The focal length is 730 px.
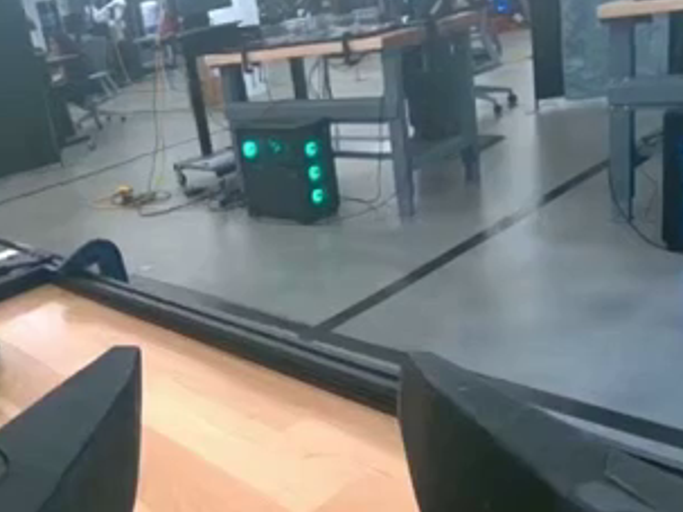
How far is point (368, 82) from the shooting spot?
4.321 m

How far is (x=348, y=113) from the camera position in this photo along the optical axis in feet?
11.757

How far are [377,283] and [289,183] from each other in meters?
0.983

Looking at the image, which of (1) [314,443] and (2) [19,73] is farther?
(2) [19,73]

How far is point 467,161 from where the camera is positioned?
4.335 metres

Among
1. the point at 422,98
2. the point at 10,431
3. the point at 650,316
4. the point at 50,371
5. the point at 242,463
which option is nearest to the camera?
the point at 10,431

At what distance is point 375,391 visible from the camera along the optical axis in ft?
1.575

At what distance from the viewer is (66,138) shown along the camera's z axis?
4.685 metres

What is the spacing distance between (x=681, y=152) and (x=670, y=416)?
1.295 m

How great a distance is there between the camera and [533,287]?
2.847 meters

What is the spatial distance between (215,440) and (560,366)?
1993 mm

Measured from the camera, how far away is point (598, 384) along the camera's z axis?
2197 mm

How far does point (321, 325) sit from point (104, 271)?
1.829m

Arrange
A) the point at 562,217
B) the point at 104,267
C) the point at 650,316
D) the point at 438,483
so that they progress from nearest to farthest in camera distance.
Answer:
1. the point at 438,483
2. the point at 104,267
3. the point at 650,316
4. the point at 562,217

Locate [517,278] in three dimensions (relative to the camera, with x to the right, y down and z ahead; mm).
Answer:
(643, 88, 2924)

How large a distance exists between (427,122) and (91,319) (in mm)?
3635

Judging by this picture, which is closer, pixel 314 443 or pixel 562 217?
pixel 314 443

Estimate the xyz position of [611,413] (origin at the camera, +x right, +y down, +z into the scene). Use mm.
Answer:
(689, 414, 2050)

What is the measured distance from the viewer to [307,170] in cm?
357.5

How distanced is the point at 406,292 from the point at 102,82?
114.47 inches

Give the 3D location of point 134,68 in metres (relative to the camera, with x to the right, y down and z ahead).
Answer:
(-1.404, -1.269, 4.781)

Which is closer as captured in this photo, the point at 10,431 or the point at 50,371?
the point at 10,431

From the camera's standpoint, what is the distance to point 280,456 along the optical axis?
1.420 ft
